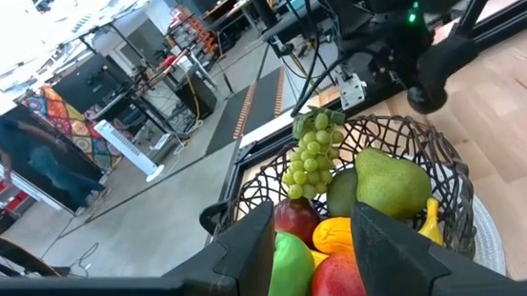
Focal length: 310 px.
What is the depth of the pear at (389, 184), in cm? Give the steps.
True span ≈ 7.8 cm
Opposite edges: (358, 173), (427, 198)
Span in the image = √((427 − 358)² + (198 − 173)²) = 73 px
Distance = focal length × true span ÷ span in the image = 310 × 7.8 ÷ 73 = 33.1 cm
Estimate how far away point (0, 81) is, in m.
4.008
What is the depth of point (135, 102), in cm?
386.9
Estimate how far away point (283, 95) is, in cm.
328.1
